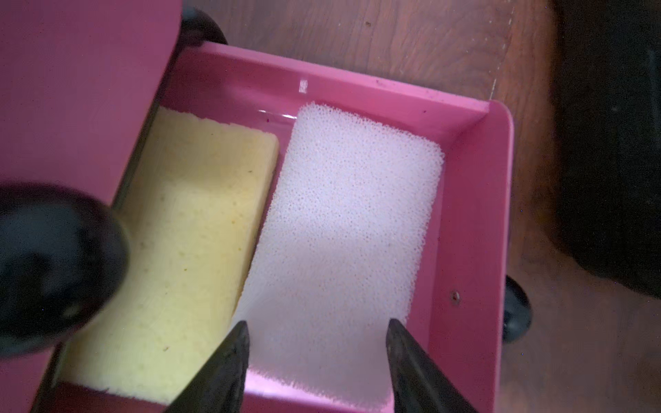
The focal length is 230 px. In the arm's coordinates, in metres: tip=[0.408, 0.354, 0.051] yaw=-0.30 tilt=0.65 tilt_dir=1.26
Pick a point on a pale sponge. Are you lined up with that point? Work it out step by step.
Pale sponge: at (331, 280)
Where the gripper would land, going straight down: (319, 325)
Error right in the image ≈ 0.005 m
Error up in the image ≈ 0.018 m
Image right, in the arm's axes = (cos(yaw), sin(yaw)) = (cos(-0.30), sin(-0.30)) = (0.955, -0.296)
Image up, in the arm's axes = (-sin(yaw), cos(yaw)) = (0.296, 0.955)
Move = error right * image right + error up * image up = 0.005 * (0.955, -0.296) + 0.018 * (0.296, 0.955) = (0.010, 0.016) m
Target = tip + move = (0.408, 0.354) + (0.010, 0.016) = (0.418, 0.370) m
Distance to move = sqrt(0.010^2 + 0.016^2) = 0.019 m
Lined up (within 0.02 m)? 0.019 < 0.02, so yes
